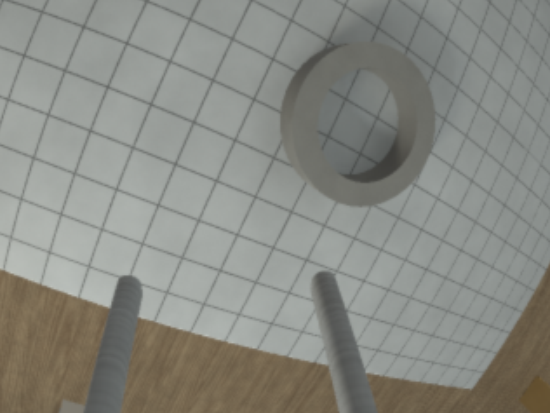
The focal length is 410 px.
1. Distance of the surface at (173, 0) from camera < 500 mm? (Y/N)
Y.
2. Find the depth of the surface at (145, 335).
Approximately 1265 mm.
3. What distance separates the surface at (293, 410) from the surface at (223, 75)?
Approximately 1636 mm.
